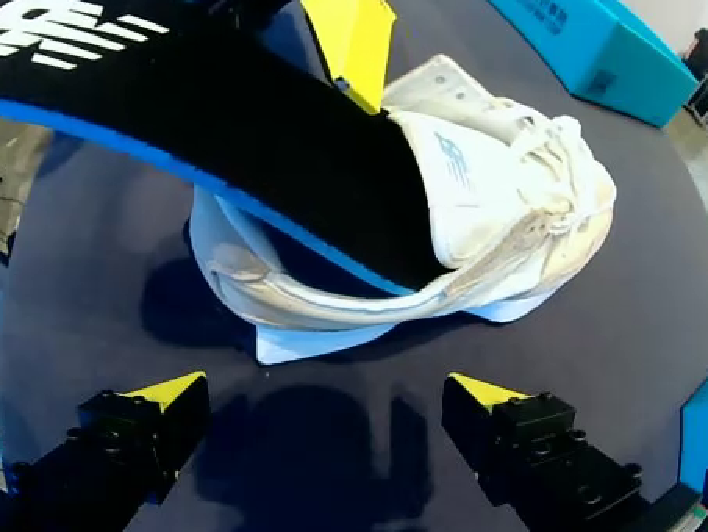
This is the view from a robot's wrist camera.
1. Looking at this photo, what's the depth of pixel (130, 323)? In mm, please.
Approximately 176 millimeters.
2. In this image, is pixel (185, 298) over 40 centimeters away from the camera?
no
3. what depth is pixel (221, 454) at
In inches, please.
Its depth is about 6 inches.
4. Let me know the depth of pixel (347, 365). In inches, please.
7 inches, roughly.
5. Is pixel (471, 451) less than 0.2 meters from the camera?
yes
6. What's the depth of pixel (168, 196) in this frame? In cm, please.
About 21 centimeters.
